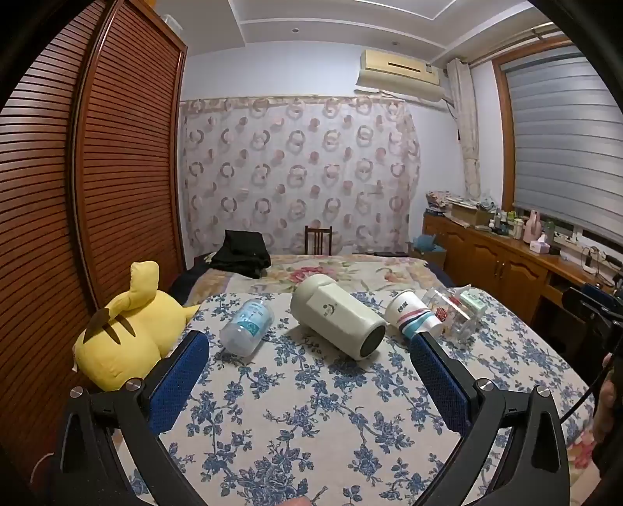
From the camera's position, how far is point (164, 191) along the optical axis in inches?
41.12

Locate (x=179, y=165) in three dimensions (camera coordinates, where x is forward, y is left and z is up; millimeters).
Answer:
(1913, 1245, 953)

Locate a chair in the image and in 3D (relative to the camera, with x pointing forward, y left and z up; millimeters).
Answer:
(319, 239), at (2242, -94, 230)

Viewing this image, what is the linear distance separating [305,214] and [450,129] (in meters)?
1.842

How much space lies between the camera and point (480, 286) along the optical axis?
1.392 m

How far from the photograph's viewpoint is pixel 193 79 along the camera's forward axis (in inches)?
64.68

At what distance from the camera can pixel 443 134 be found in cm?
194.5

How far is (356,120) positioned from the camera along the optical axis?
1890 millimetres

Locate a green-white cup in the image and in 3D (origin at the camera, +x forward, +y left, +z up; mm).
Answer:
(473, 305), at (364, -305, -76)

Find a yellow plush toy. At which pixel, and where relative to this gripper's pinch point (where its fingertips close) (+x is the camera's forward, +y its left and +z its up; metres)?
[125,335], offset (0.332, 0.474, -0.148)

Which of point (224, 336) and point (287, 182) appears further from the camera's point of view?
point (287, 182)

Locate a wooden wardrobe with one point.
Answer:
(78, 194)

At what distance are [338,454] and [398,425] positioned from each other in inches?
3.03

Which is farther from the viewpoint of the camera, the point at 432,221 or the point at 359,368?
the point at 432,221

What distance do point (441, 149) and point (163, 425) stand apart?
8.900 feet

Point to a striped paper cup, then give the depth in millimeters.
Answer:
[412,317], 340 millimeters

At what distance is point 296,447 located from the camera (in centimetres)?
19.1

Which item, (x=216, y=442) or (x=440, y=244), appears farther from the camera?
(x=440, y=244)

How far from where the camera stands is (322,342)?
1.187 ft

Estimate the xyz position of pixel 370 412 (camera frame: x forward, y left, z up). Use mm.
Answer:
(233, -71, -171)

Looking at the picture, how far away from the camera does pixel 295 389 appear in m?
0.271

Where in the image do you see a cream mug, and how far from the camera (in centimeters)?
[337,321], 31.5 centimeters

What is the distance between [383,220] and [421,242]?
42.6cm
